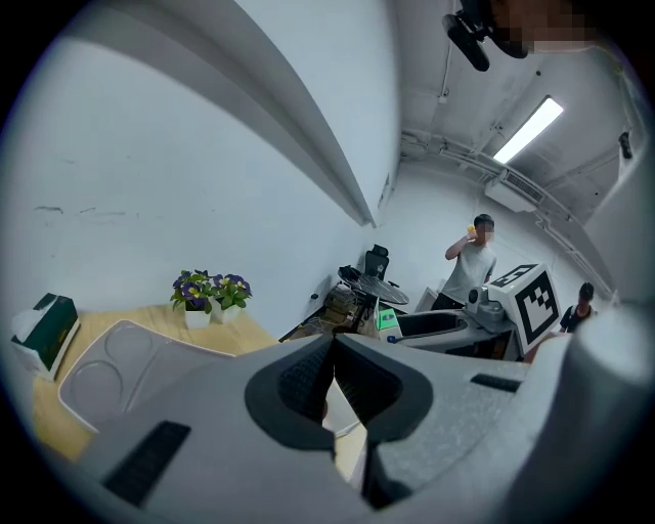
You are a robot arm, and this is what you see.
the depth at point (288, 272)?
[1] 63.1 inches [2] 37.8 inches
[2]

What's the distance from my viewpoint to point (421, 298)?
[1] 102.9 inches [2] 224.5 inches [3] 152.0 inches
[1]

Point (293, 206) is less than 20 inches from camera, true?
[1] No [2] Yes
[1]

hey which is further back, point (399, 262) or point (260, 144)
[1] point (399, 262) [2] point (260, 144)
[1]

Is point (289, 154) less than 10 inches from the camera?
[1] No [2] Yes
[1]

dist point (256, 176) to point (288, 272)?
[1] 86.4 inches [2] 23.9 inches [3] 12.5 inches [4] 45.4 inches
[2]

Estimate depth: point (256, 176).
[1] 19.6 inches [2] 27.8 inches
[1]

